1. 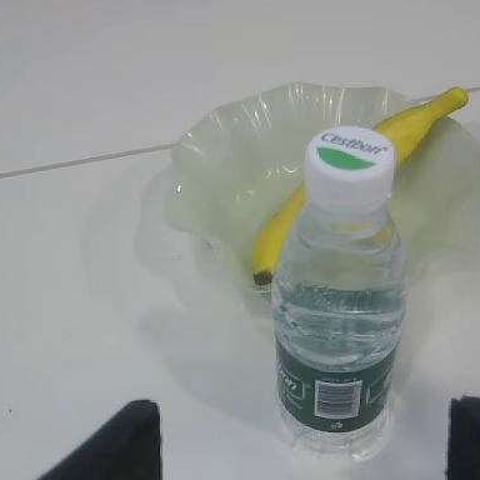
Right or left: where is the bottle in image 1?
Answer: right
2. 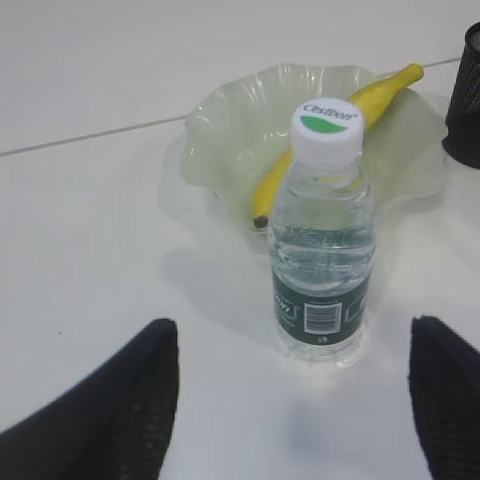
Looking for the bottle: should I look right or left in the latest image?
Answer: right
